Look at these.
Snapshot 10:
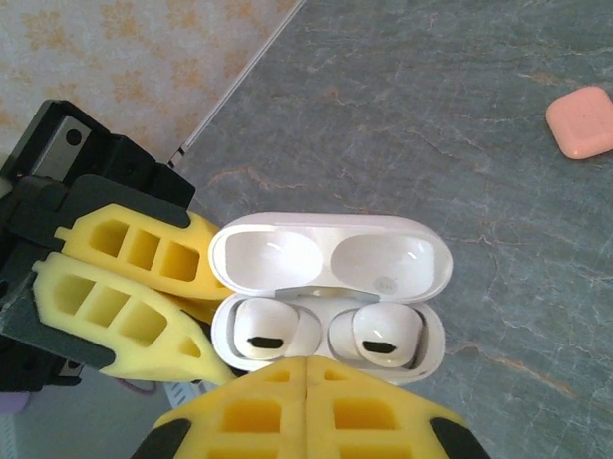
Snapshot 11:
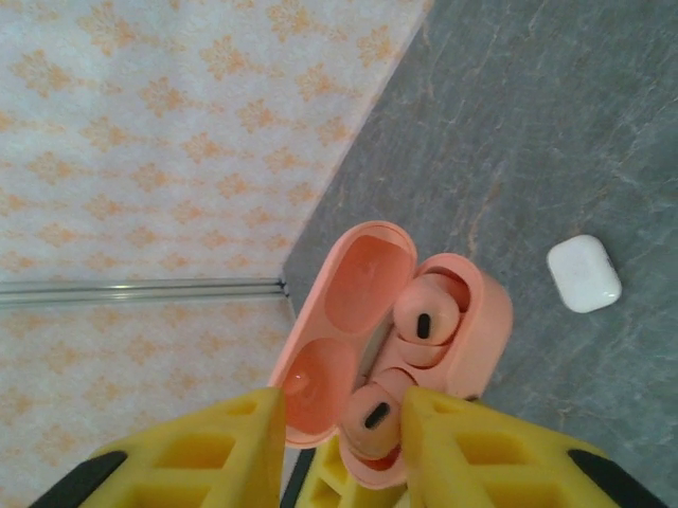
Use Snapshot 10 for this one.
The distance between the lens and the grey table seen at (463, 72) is 408 mm.
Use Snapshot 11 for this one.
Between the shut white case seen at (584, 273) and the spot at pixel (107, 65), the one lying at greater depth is the spot at pixel (107, 65).
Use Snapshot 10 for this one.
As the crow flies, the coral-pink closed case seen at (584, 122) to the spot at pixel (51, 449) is 811 mm.
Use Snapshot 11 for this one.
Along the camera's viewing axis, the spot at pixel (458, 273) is 99 mm out.
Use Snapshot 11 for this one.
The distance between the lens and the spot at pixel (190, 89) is 526 mm.
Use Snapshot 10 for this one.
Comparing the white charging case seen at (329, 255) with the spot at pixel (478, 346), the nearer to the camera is the white charging case seen at (329, 255).
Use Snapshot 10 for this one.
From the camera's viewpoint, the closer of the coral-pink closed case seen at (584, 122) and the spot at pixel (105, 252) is the spot at pixel (105, 252).
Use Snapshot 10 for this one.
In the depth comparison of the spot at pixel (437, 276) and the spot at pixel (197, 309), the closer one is the spot at pixel (437, 276).
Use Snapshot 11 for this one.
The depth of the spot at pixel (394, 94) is 571 mm.
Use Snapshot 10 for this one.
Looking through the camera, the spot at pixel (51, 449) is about 603 mm away.
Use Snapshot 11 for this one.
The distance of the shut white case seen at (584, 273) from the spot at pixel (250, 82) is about 449 mm.
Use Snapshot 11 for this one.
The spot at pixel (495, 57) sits 427 mm from the camera.
